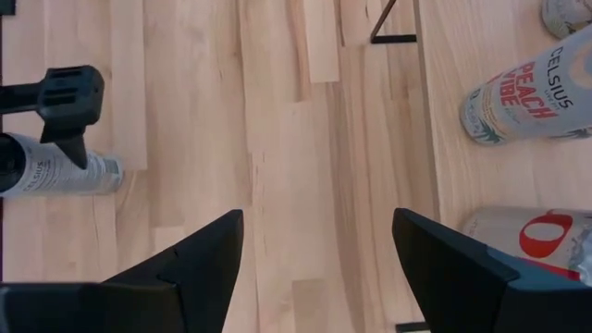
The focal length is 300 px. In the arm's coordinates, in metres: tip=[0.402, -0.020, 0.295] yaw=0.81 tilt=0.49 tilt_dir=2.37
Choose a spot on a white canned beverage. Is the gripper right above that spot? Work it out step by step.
White canned beverage: at (531, 103)
Going straight down, the gripper lands at: (300, 210)
Offset right in the picture ≈ 0.143 m
Offset up in the picture ≈ 0.071 m
Picture right, in the arm's axes = (cos(yaw), sin(yaw)) = (cos(0.81), sin(0.81)) = (0.689, 0.724)
Picture up, in the arm's axes = (-sin(yaw), cos(yaw)) = (-0.724, 0.689)
Move = offset right × picture right + offset up × picture up = 0.143 × (0.689, 0.724) + 0.071 × (-0.724, 0.689) = (0.047, 0.152) m
Target = tip + move = (0.402, -0.020) + (0.047, 0.152) = (0.449, 0.132) m
Distance to move = √(0.047² + 0.152²) = 0.159 m
Lined up (within 0.02 m)? 0.159 ≥ 0.02, so no
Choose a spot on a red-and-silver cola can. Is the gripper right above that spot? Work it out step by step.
Red-and-silver cola can: at (541, 235)
Going straight down, the gripper lands at: (300, 210)
Offset right in the picture ≈ 0.139 m
Offset up in the picture ≈ -0.013 m
Picture right, in the arm's axes = (cos(yaw), sin(yaw)) = (cos(0.81), sin(0.81)) = (0.689, 0.724)
Picture up, in the arm's axes = (-sin(yaw), cos(yaw)) = (-0.724, 0.689)
Move = offset right × picture right + offset up × picture up = 0.139 × (0.689, 0.724) + (-0.013) × (-0.724, 0.689) = (0.105, 0.092) m
Target = tip + move = (0.402, -0.020) + (0.105, 0.092) = (0.507, 0.072) m
Distance to move = √(0.105² + 0.092²) = 0.140 m
Lined up (within 0.02 m)? 0.140 ≥ 0.02, so no
